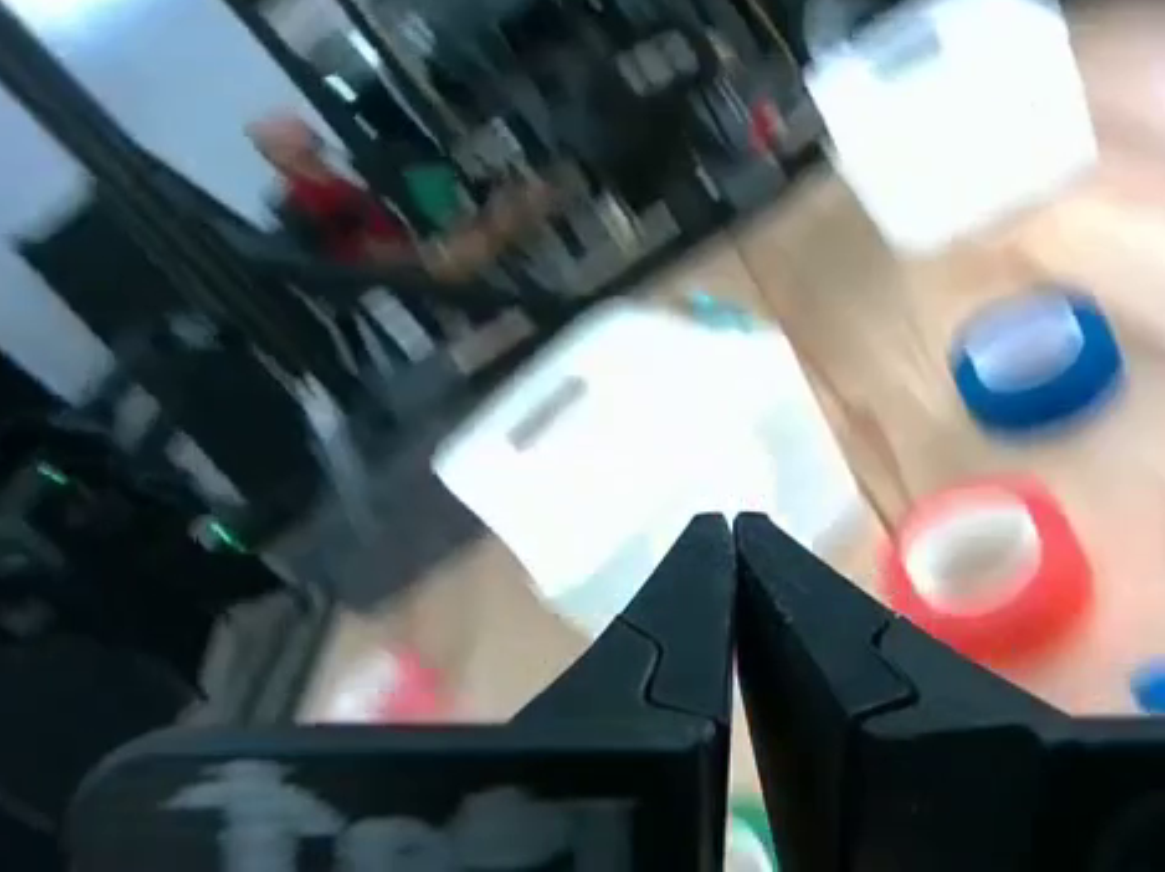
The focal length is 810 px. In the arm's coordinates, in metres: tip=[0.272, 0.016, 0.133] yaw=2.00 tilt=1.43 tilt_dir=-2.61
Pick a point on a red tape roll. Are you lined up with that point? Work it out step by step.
Red tape roll: pixel (984, 560)
Where the gripper would land if lowered straight down: below the image
Error right in the image ≈ 0.014 m
Error up in the image ≈ 0.130 m
Image right, in the arm's axes = (cos(yaw), sin(yaw)) = (cos(2.00), sin(2.00)) = (-0.416, 0.909)
Image up, in the arm's axes = (-sin(yaw), cos(yaw)) = (-0.909, -0.416)
Move = error right × image right + error up × image up = 0.014 × (-0.416, 0.909) + 0.130 × (-0.909, -0.416) = (-0.124, -0.041) m
Target = tip + move = (0.272, 0.016) + (-0.124, -0.041) = (0.148, -0.025) m
Length of the move = √((-0.124)² + (-0.041)²) = 0.131 m
Lined up (within 0.02 m)? 0.131 ≥ 0.02, so no
